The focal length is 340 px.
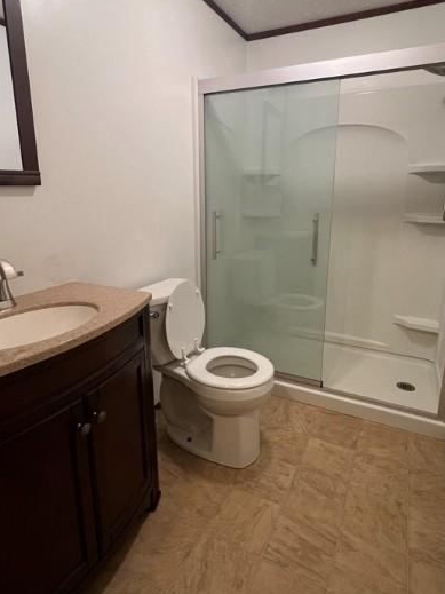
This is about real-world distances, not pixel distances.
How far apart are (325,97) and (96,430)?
1.98 m

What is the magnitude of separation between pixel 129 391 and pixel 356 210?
85.6 inches

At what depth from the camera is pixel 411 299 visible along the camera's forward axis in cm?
256

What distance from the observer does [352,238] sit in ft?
8.74

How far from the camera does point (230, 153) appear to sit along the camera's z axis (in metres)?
2.22

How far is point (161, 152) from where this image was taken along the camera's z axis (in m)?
1.85

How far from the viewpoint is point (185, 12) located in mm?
1817

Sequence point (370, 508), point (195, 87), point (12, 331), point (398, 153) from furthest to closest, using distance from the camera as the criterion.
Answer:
point (398, 153) → point (195, 87) → point (370, 508) → point (12, 331)

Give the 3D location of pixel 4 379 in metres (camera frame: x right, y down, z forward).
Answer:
(-0.49, 0.18, 0.81)

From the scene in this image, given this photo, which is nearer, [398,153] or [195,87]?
[195,87]

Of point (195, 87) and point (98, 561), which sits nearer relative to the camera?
point (98, 561)

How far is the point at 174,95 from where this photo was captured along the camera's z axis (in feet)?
6.14

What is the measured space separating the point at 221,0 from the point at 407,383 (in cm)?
273

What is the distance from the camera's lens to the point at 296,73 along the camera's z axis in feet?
5.88

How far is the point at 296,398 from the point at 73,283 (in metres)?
1.54

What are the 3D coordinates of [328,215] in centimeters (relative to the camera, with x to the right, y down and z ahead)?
(68, -53, 211)

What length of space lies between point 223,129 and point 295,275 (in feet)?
3.49

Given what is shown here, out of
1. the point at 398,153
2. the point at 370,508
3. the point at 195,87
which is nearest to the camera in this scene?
the point at 370,508

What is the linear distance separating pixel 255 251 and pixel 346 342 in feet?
3.76

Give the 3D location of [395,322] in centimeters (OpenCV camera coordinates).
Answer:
(134, 18, 264)

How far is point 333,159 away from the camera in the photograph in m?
2.00

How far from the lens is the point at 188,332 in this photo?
1825 millimetres

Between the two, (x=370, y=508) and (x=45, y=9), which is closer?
(x=45, y=9)
